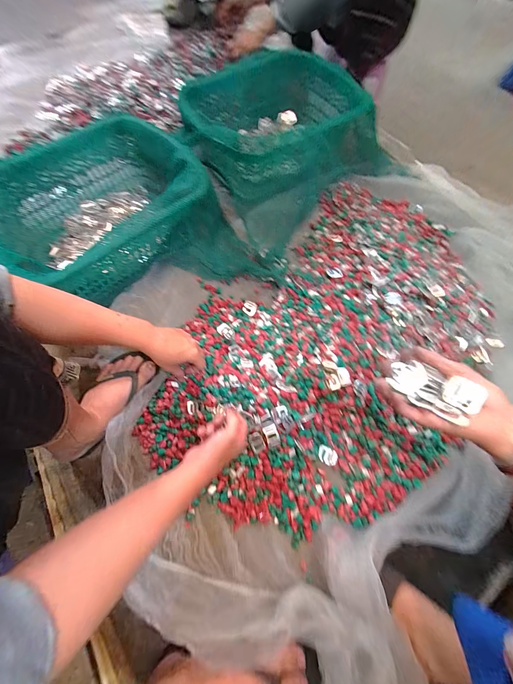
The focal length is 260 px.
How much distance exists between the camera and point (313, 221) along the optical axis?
2.460 ft

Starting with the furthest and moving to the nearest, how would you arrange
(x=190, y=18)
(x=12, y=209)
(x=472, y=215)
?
(x=190, y=18)
(x=472, y=215)
(x=12, y=209)

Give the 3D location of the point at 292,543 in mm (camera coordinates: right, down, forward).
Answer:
(62, 351, 449)

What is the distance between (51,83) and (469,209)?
147.5cm

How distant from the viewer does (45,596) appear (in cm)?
20.2

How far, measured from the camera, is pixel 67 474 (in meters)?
0.484

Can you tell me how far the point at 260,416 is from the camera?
0.481m

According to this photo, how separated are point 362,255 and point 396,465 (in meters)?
0.476

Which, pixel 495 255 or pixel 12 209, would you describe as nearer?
pixel 12 209

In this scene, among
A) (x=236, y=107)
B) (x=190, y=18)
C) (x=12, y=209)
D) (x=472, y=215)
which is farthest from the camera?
(x=190, y=18)

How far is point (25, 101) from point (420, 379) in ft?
4.969

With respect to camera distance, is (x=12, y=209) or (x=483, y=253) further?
(x=483, y=253)

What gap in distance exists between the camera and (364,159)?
806mm

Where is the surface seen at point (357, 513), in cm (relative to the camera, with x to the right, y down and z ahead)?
(18.0, 30.6, 46.0)

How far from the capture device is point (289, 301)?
0.618 m

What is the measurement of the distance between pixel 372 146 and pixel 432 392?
831 mm

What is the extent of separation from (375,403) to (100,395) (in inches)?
20.76

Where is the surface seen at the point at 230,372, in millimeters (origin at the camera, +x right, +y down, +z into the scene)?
(-52, 61, 504)

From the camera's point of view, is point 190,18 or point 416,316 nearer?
point 416,316

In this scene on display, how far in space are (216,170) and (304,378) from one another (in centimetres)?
58.8

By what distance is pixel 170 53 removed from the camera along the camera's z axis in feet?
3.349

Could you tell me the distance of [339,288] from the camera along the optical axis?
62.2 centimetres

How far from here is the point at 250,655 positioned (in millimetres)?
337
